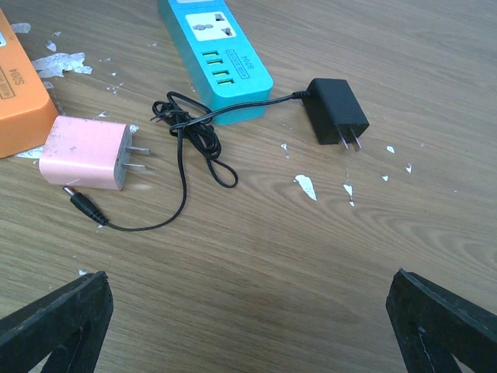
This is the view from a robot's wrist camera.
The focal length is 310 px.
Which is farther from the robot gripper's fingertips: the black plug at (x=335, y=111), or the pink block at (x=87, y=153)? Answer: black plug
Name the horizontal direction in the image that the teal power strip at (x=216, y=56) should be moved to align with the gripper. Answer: right
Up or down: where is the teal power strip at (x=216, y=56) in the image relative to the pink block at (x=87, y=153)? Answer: up
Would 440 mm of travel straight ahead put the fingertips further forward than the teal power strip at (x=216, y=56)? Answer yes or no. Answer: Yes
